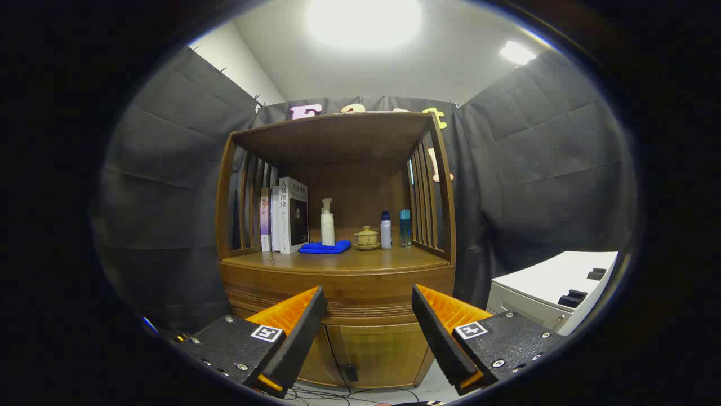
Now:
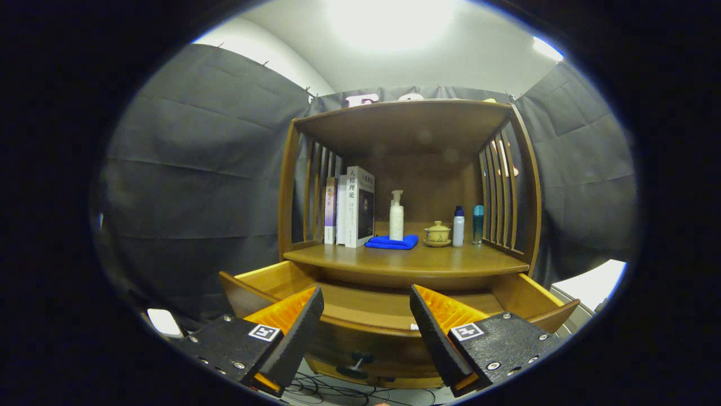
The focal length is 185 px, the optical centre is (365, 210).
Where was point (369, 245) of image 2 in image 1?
[303, 251]
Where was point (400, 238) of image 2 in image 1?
[332, 243]
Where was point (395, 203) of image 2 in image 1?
[325, 211]
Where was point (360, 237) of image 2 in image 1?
[294, 244]
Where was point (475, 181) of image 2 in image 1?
[402, 187]
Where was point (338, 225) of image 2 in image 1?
[273, 234]
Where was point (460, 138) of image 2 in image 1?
[388, 147]
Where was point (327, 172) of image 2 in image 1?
[262, 182]
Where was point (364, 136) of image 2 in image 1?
[297, 146]
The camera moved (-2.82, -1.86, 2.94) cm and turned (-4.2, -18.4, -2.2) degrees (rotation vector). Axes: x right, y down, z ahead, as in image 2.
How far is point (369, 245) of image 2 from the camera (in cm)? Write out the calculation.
In image 1: (303, 251)
Lens distortion: too large to triangulate
Depth: about 52.2 cm
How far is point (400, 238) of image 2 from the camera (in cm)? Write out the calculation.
In image 1: (332, 243)
Lens distortion: small
Without the rotation = (332, 243) rotated by (4.2, 18.4, 2.2) degrees = (391, 229)
Shift in x = 391 - 400 = -9 px, too small to triangulate
Depth: about 54.9 cm
